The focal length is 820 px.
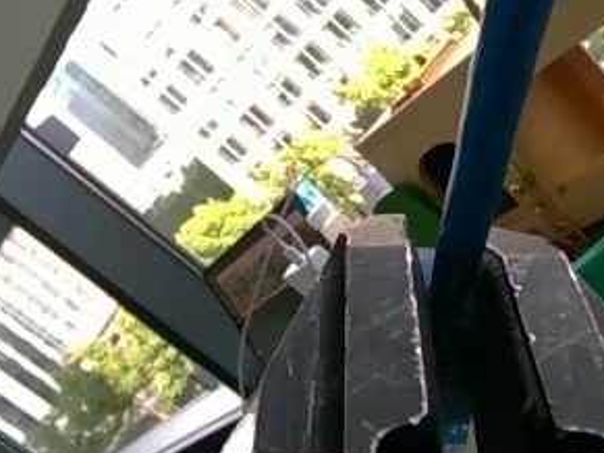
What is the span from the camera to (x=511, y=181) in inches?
21.32

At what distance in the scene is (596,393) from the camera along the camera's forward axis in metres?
0.07

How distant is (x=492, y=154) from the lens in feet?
0.25

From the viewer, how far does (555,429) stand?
6.6cm

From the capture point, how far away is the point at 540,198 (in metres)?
0.54

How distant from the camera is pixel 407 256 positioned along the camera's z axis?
8.7 centimetres

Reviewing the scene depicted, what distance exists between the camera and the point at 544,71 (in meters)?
0.51

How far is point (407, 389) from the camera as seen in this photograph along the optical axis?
69 mm

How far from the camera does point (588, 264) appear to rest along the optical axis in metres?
0.36
